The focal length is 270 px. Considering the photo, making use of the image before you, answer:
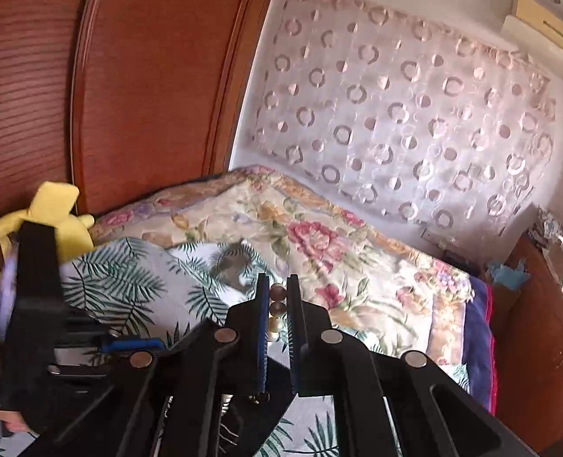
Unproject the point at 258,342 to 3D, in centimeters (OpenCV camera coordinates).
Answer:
(-0.8, 3.8, 8.4)

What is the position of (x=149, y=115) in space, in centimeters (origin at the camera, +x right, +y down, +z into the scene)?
(-50.4, -42.4, 87.6)

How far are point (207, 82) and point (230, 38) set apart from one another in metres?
0.237

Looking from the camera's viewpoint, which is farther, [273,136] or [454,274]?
[273,136]

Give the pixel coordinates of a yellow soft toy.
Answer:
[15,245]

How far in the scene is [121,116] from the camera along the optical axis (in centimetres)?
76.4

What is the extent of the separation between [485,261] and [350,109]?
1558 mm

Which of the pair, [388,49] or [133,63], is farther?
[388,49]

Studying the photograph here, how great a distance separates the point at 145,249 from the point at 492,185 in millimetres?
2031

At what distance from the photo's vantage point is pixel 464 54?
48.19 inches

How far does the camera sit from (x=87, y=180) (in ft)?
2.500

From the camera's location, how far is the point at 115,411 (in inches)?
1.81

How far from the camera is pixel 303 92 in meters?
1.892

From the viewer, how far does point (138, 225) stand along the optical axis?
0.789 metres

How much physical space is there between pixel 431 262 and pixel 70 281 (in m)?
1.370

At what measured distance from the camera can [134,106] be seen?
792 millimetres

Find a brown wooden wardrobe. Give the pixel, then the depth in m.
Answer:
(103,74), 0.610 m

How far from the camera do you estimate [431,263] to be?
118.0 centimetres

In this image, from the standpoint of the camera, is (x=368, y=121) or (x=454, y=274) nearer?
(x=454, y=274)
